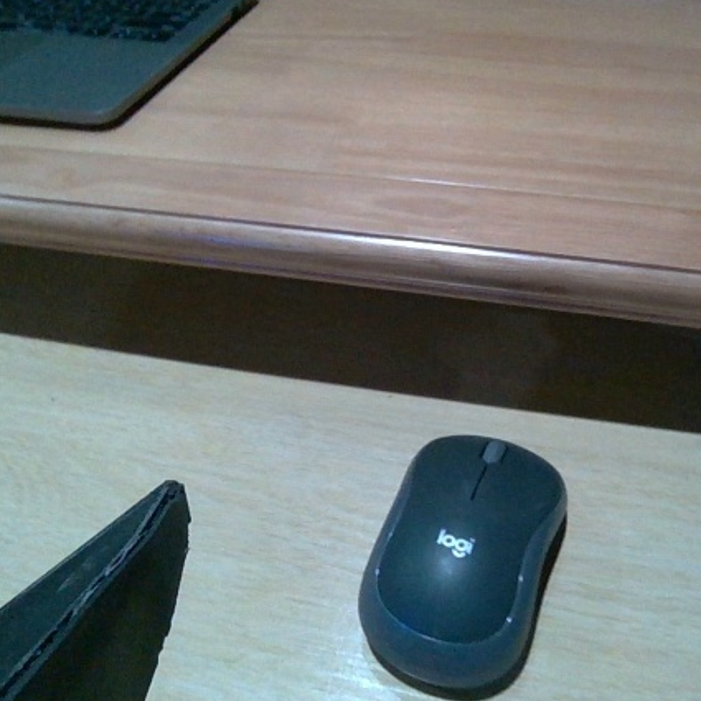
[request] To approach the laptop from the side facing the mouse, do I come in from the left or right, in the camera view? Return JSON.
[reply] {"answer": "right"}
[request] Sweeping a sheet leftward across the whole view, which ends up covered first: the mouse or the laptop? Return JSON.
[reply] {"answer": "the mouse"}
[request] Suppose the image is mirrored top-to-bottom; is the mouse then positioned lower in it than the laptop? Return JSON.
[reply] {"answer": "no"}
[request] Cutting a taut straight cable from the camera to each object, which object, the laptop or the mouse, gets the shorter cable? Return JSON.
[reply] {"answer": "the mouse"}
